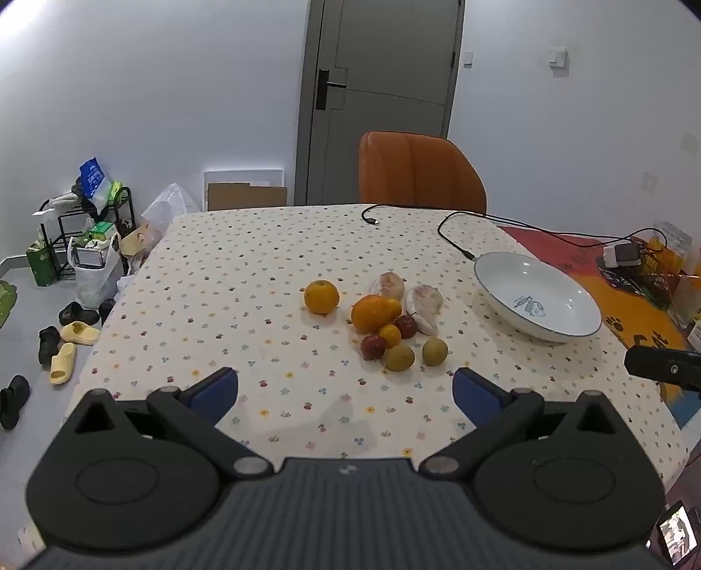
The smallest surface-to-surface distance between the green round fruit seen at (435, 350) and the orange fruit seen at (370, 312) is 46 mm.
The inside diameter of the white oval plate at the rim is 198 mm.
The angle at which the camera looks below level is 32 deg.
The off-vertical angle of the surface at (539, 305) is 88 deg.
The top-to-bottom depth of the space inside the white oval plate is 34 mm.
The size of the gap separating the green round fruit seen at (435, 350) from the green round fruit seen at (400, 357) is 15 mm.
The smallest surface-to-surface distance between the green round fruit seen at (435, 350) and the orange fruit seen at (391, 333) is 25 mm.
